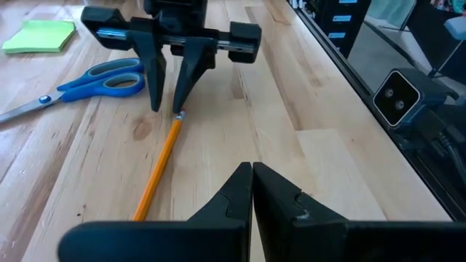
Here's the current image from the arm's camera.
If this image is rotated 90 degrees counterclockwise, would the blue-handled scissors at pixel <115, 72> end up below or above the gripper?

Below.

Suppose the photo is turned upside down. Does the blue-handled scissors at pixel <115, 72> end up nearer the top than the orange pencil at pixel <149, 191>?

No.

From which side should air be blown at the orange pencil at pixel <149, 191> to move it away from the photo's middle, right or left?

Right.

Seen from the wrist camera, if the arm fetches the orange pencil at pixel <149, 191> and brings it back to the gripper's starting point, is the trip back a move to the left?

No.

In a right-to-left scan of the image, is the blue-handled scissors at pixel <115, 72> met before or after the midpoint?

After.

